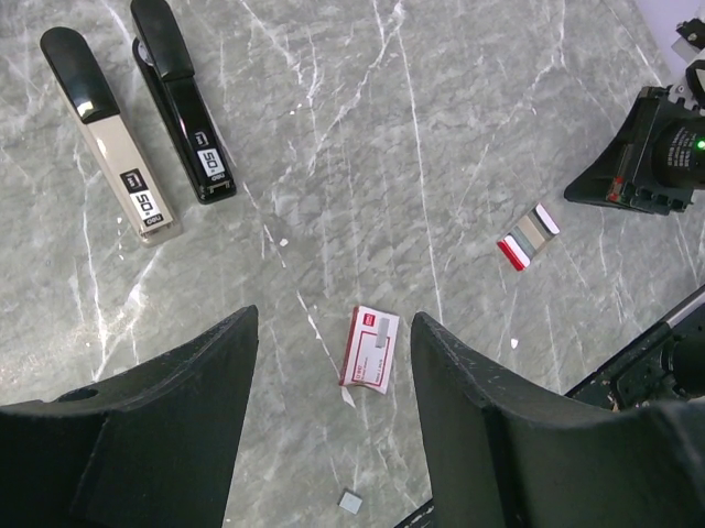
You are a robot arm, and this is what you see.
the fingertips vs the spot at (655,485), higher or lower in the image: higher
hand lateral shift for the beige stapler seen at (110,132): 16.2 centimeters to the left
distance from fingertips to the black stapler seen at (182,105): 24.6 centimeters
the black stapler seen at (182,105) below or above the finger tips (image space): above
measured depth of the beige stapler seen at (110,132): 29.4 centimeters
